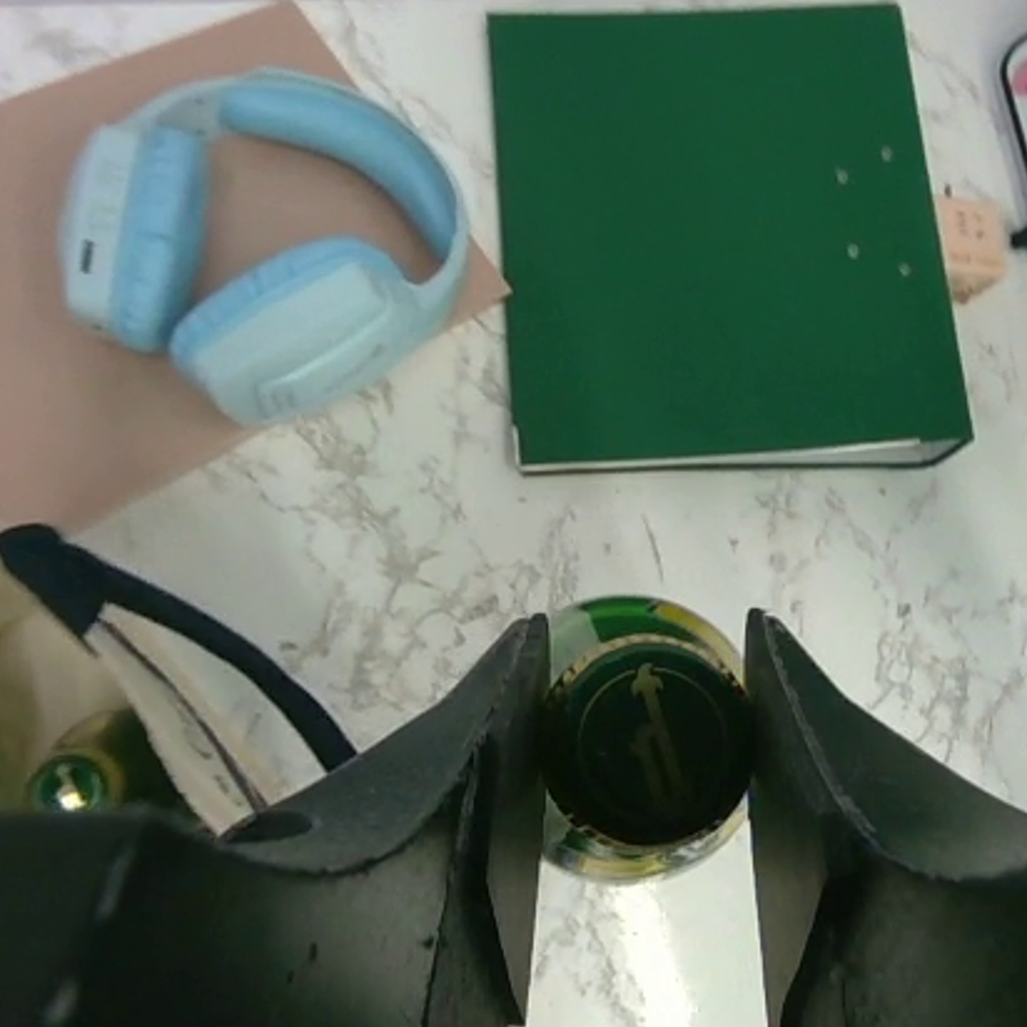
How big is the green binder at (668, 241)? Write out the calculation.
True size ≈ 27.8 cm
Endpoints: (505, 246), (936, 234)
Size in pixels = √((936 - 505)² + (246 - 234)²) = 431 px
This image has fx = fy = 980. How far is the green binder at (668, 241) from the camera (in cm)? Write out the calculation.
Distance from the camera = focal length × true size / size in pixels = 980 × 27.8 / 431 = 63.2 cm
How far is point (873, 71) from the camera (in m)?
0.656
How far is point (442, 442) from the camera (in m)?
0.580
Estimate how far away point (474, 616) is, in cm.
56.4
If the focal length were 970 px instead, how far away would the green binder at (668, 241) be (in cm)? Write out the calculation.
Distance from the camera = focal length × true size / size in pixels = 970 × 27.8 / 431 = 62.6 cm
